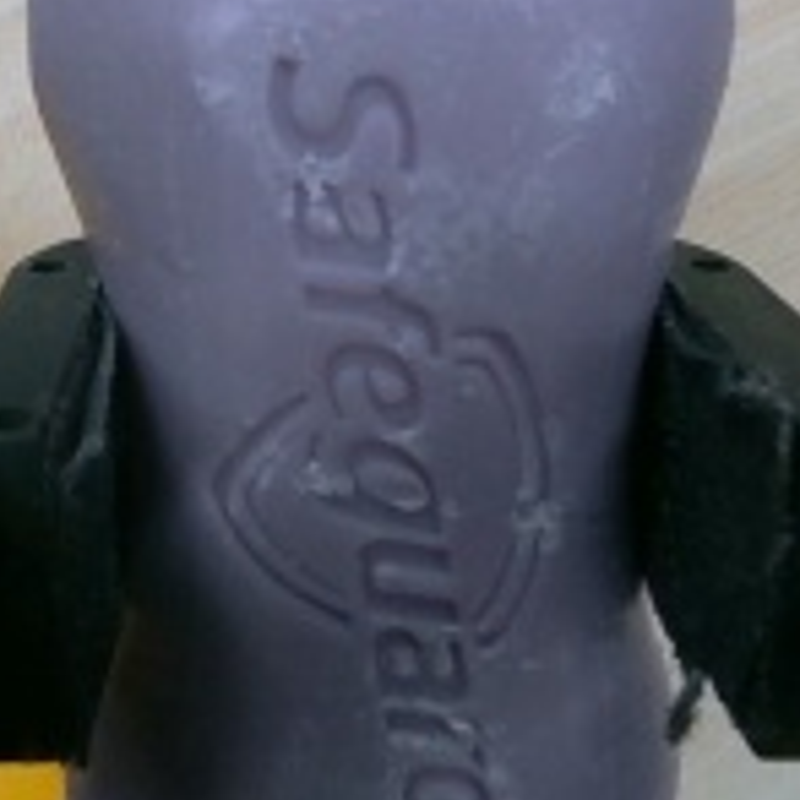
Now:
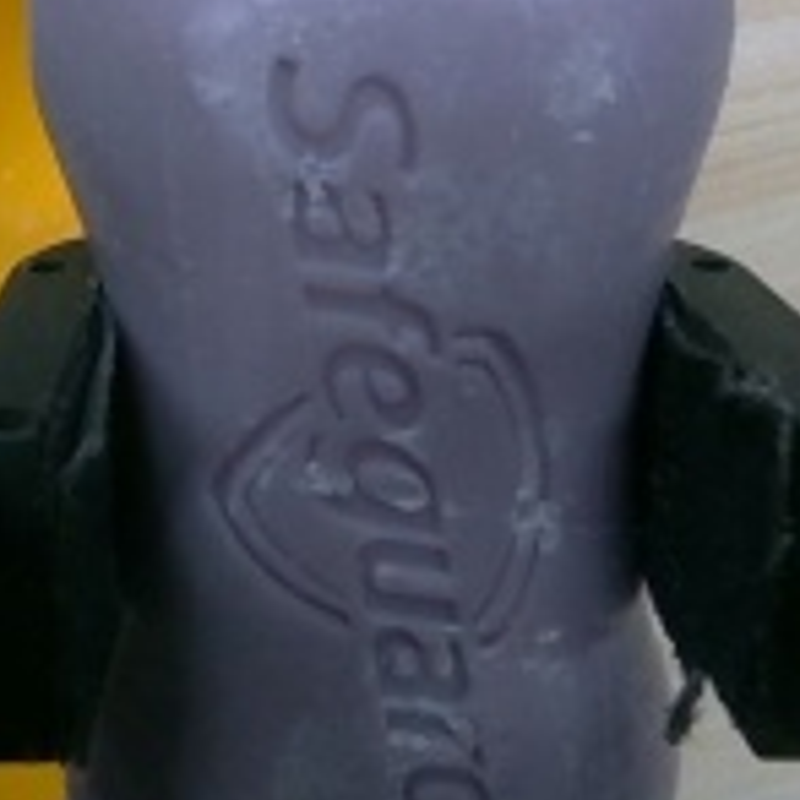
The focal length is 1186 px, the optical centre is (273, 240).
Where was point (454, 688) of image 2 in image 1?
moved
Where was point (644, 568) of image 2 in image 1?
on the gripper
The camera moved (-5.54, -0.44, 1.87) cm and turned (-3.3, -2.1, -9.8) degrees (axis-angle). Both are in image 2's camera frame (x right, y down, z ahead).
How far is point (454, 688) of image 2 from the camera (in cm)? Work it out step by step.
Match in image 1: it moved, so can't triangulate
Depth by eye ≈ 7.2 cm
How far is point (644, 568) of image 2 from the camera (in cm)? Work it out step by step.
Match in image 1: it moves with the camera, so can't triangulate
Depth by eye ≈ 8.5 cm
